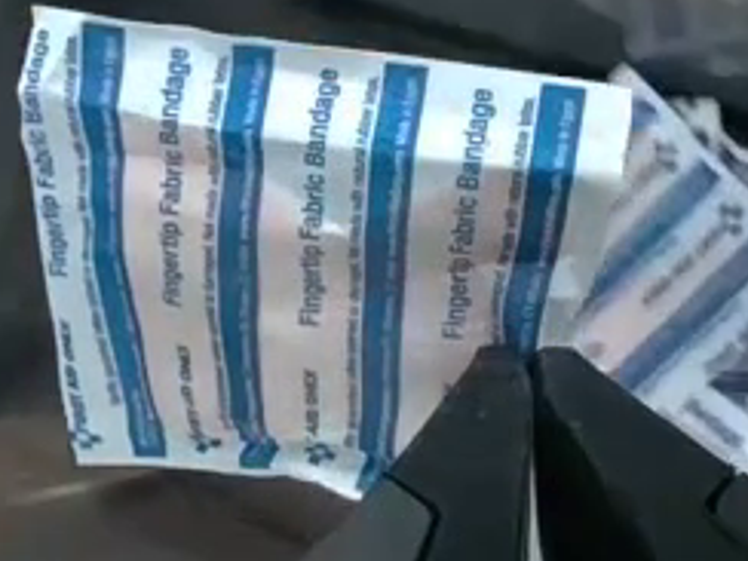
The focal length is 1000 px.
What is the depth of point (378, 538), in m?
0.066
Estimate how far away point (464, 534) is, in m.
0.066
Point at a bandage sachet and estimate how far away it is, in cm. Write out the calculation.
Pixel: (298, 252)
Edges: (39, 231), (577, 304)
Span in the image = sqrt((577 - 39)^2 + (304 - 231)^2) = 543 px
Actual span: about 6.0 cm
Distance = focal length * actual span / span in the image = 1000 * 6.0 / 543 = 11.0 cm
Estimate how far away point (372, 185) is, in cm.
10.4
